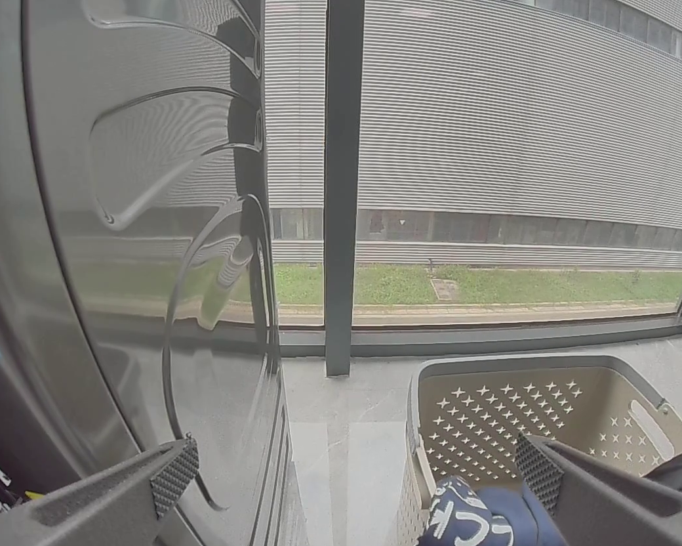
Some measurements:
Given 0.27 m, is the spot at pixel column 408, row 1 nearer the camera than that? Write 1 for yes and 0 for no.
0
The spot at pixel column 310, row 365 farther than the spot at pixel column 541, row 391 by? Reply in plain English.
Subtracting the depth of the spot at pixel column 541, row 391 from that of the spot at pixel column 310, row 365 gives 0.482 m.
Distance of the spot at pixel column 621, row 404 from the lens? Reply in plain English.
The range from the camera to the spot at pixel column 621, row 404 is 0.427 m.
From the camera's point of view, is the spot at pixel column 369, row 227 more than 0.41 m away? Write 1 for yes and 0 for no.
1
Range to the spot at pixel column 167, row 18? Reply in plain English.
The camera is separated from the spot at pixel column 167, row 18 by 0.146 m.
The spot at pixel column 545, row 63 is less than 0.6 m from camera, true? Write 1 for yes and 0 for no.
0
